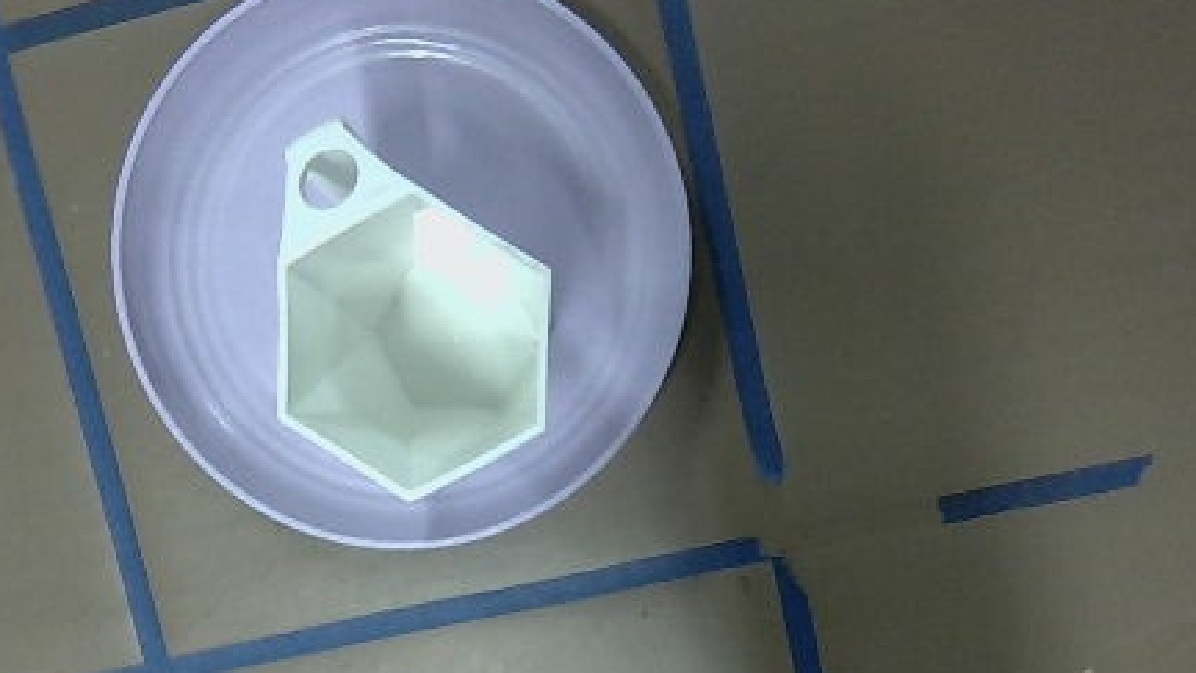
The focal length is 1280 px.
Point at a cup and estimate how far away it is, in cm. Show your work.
Pixel: (411, 339)
Edge pixels: (415, 186), (415, 497)
Size in the image = 497 - 186 = 311 px
Physical size: about 10.3 cm
Distance = focal length * physical size / size in the image = 1280 * 10.3 / 311 = 42.4 cm
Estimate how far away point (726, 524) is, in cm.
46.4
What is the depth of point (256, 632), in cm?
48.5
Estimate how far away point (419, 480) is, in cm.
43.6
